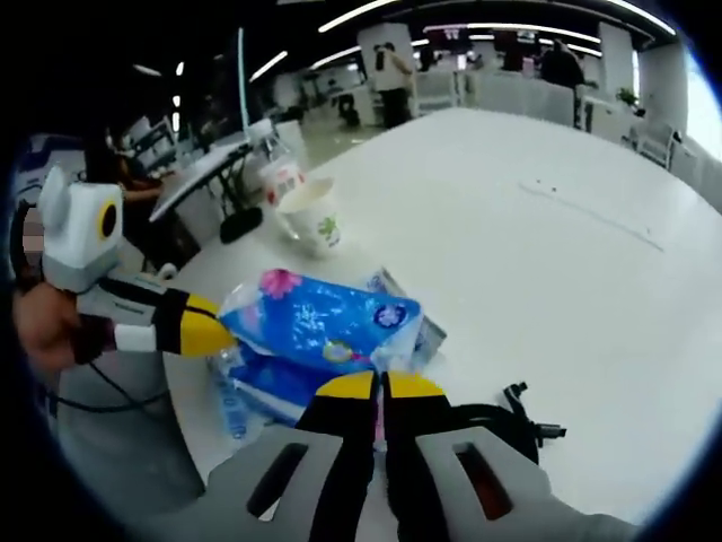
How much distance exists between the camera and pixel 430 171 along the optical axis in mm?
398

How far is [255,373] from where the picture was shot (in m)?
0.151

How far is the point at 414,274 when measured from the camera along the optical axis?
0.242 metres

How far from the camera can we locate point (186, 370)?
0.211m

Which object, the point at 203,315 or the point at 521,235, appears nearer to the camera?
the point at 203,315

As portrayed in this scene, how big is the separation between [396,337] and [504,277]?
140 mm

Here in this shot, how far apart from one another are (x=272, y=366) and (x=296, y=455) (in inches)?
4.53

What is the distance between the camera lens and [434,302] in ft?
0.701

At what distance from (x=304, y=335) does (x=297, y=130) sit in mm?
1938

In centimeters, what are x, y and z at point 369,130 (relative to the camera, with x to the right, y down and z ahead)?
(-3.5, -209.1, 332.2)

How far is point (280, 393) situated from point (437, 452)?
0.131m

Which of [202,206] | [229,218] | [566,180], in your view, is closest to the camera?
[566,180]

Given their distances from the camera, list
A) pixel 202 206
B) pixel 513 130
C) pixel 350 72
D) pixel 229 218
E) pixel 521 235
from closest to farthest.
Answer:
pixel 521 235 → pixel 229 218 → pixel 513 130 → pixel 202 206 → pixel 350 72

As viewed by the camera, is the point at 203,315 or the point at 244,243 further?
the point at 244,243

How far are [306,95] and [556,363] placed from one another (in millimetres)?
4930

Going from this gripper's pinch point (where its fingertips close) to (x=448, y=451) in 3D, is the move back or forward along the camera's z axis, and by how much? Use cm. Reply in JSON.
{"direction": "back", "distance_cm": 8.2}

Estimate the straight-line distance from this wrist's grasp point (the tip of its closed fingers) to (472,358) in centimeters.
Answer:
8.0

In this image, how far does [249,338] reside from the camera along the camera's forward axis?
148mm

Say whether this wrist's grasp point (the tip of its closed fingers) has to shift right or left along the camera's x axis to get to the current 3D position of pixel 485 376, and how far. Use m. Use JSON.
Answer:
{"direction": "right", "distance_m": 0.075}

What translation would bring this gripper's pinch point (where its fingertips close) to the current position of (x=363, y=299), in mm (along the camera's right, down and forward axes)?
(-17, -31, 36)

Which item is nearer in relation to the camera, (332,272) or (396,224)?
(332,272)

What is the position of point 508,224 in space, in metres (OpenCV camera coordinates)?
(0.170, -0.050, 0.261)

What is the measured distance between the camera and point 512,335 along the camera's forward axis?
0.169m

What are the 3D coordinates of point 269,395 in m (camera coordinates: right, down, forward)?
(-0.073, 0.093, 0.141)

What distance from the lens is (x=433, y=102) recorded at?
7.240 feet

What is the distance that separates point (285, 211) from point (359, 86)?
414.9 cm

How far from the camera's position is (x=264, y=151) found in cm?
25.5
